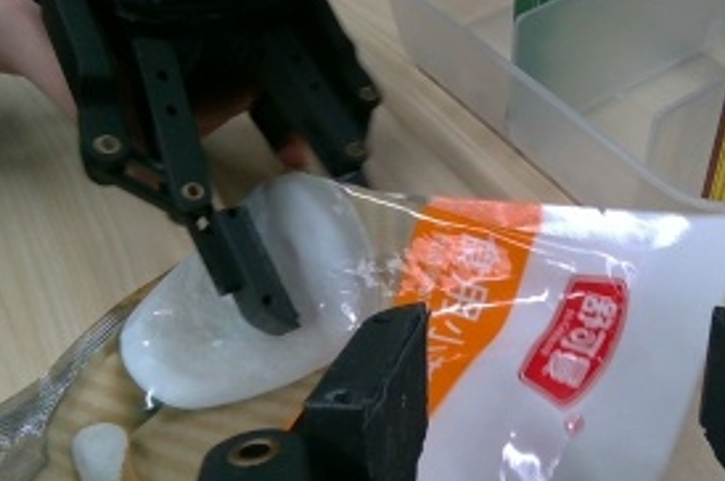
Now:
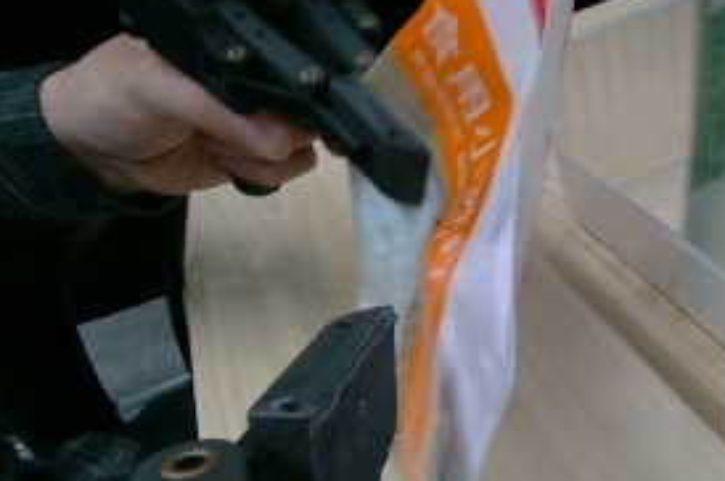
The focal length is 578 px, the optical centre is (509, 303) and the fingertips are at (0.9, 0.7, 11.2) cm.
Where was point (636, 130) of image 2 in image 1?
out of view
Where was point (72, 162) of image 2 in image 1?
out of view
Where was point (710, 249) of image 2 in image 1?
[541, 77]
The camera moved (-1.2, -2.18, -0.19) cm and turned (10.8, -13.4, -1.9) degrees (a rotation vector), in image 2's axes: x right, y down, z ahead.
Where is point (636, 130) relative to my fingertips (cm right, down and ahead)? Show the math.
Match in image 1: out of view, so can't triangulate
Depth ≈ 33.5 cm
Right of the camera = (x − centre x) × depth ÷ focal length = (636 − 509) × 33.5 ÷ 578 = 7.4 cm
Down from the camera = (y − centre y) × depth ÷ focal length = (130 − 303) × 33.5 ÷ 578 = -10.0 cm
From the fingertips = (right, down, depth) − fingertips = (7.4, -10.0, 33.5) − (0.9, 0.7, 11.2) = (6.5, -10.7, 22.3) cm
Between the fingers? no
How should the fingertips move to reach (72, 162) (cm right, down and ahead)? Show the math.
Match in image 1: out of view, so can't triangulate
Depth ≈ 25.0 cm
Right of the camera ≈ -19.2 cm
Down from the camera ≈ -6.2 cm
From the fingertips = (right, down, depth) − fingertips = (-19.2, -6.2, 25.0) − (0.9, 0.7, 11.2) = (-20.1, -6.9, 13.8) cm
Between the fingers? no
